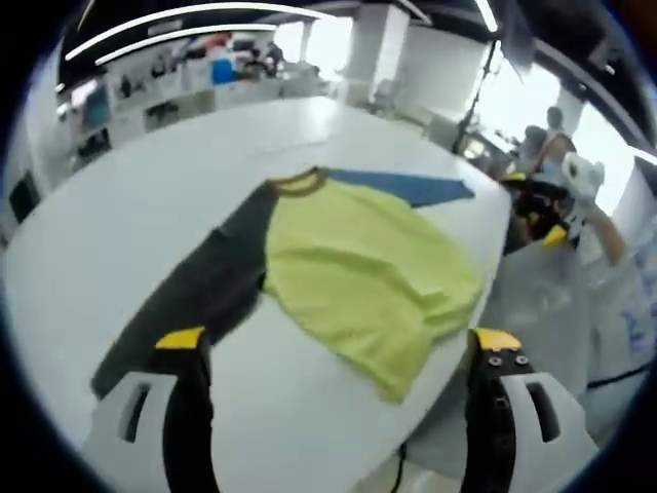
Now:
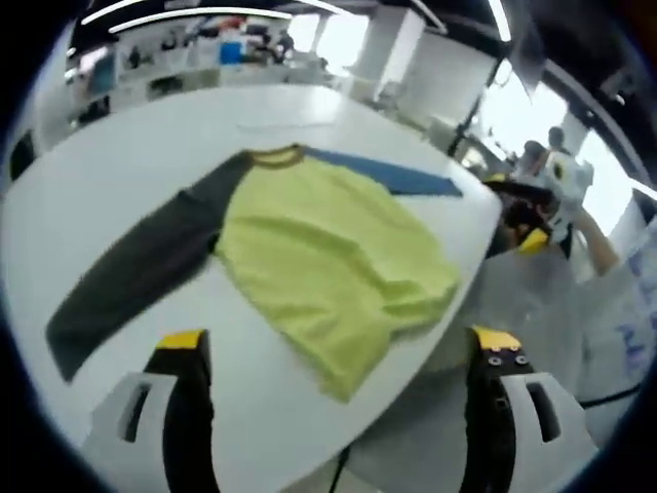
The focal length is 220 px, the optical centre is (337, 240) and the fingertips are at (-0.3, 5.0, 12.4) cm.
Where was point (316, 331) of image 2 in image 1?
[368, 348]
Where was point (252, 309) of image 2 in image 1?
[307, 337]
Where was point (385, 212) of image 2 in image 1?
[409, 226]
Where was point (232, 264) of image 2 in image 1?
[283, 299]
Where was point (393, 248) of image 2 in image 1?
[422, 261]
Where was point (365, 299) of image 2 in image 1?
[404, 312]
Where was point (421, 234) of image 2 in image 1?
[444, 244]
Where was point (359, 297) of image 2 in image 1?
[398, 311]
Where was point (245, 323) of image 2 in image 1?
[304, 350]
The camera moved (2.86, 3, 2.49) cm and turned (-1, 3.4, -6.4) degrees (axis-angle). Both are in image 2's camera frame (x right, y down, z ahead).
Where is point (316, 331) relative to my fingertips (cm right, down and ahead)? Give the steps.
Same point in image 1: (368, 348)
Lens distortion: too large to triangulate
Estimated depth ≈ 20.1 cm
Right of the camera ≈ -2.1 cm
Down from the camera ≈ 8.9 cm
From the fingertips = (right, down, depth) − fingertips = (-2.1, 8.9, 20.1) − (-0.3, 5.0, 12.4) = (-1.8, 3.9, 7.7) cm
If I closed now, would that point be between the fingertips? no
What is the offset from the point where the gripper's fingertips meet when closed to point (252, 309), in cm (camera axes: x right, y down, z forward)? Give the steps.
Same point in image 1: (307, 337)
Lens distortion: too large to triangulate
Estimated depth ≈ 19.9 cm
Right of the camera ≈ -8.5 cm
Down from the camera ≈ 6.9 cm
From the fingertips = (right, down, depth) − fingertips = (-8.5, 6.9, 19.9) − (-0.3, 5.0, 12.4) = (-8.2, 1.9, 7.5) cm
If I closed now, would that point be between the fingertips? no
